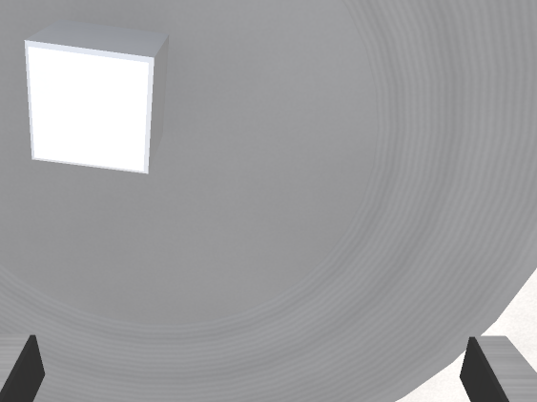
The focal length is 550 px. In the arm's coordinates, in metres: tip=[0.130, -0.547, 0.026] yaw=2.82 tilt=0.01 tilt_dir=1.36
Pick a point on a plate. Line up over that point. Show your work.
Plate: pixel (248, 217)
Going straight down, the gripper lands at: (250, 259)
Error right in the picture ≈ 0.000 m
Error up in the picture ≈ 0.014 m
Picture right, in the arm's axes = (cos(yaw), sin(yaw)) = (cos(2.82), sin(2.82)) = (-0.949, 0.316)
Picture up, in the arm's axes = (-sin(yaw), cos(yaw)) = (-0.316, -0.949)
Move = error right · picture right + error up · picture up = 0.000 · (-0.949, 0.316) + 0.014 · (-0.316, -0.949) = (-0.004, -0.013) m
Target = tip + move = (0.130, -0.547) + (-0.004, -0.013) = (0.126, -0.560) m
Distance to move = √((-0.004)² + (-0.013)²) = 0.014 m
Lined up before the move (within 0.02 m)? 0.014 < 0.02, so yes
